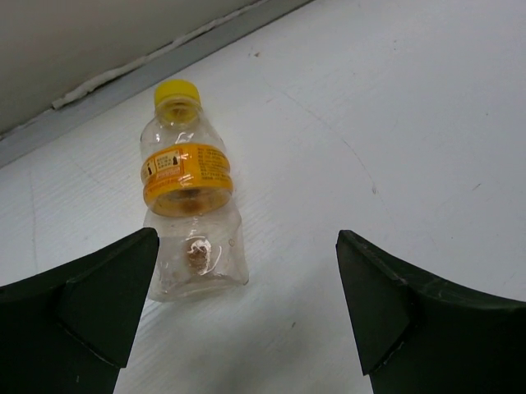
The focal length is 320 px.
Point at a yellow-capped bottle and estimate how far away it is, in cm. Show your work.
Location: (191, 215)
Endpoints: (170, 79), (200, 293)
Size in the image = sqrt((200 - 170)^2 + (293 - 79)^2) = 216 px
True size: about 15.0 cm
Distance from the camera = focal length * true size / size in the image = 320 * 15.0 / 216 = 22.2 cm
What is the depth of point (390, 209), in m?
0.258
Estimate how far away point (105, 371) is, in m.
0.102
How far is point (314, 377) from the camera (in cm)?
21.3
